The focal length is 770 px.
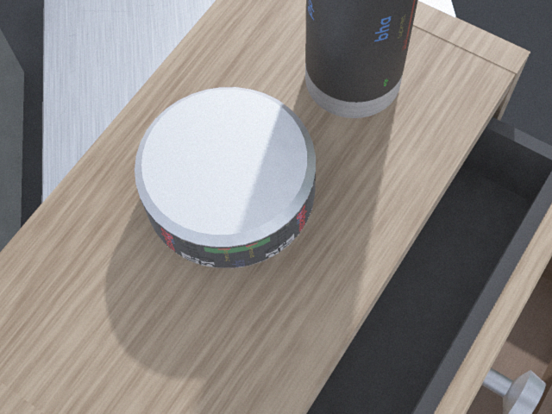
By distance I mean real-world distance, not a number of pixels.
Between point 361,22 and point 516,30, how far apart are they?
1.700 metres

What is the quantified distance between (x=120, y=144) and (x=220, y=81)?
0.064 meters

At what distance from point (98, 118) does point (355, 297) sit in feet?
2.057

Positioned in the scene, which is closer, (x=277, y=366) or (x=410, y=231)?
(x=277, y=366)

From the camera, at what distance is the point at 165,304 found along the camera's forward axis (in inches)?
14.36

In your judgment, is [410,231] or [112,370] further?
[410,231]

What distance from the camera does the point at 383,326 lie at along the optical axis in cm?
43.9

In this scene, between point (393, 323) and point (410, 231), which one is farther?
point (393, 323)

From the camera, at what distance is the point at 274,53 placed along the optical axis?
1.398 ft

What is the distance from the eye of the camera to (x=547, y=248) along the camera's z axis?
0.392 m

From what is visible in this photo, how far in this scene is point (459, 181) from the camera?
477mm

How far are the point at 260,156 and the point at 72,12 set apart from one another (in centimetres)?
71.9

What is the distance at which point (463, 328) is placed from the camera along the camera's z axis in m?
0.387

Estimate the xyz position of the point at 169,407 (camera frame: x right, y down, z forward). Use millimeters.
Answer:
(-47, 89, 344)

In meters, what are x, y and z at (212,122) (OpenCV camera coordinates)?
(-0.030, -0.040, 0.366)

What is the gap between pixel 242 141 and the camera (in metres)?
0.361

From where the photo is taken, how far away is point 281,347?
354 millimetres
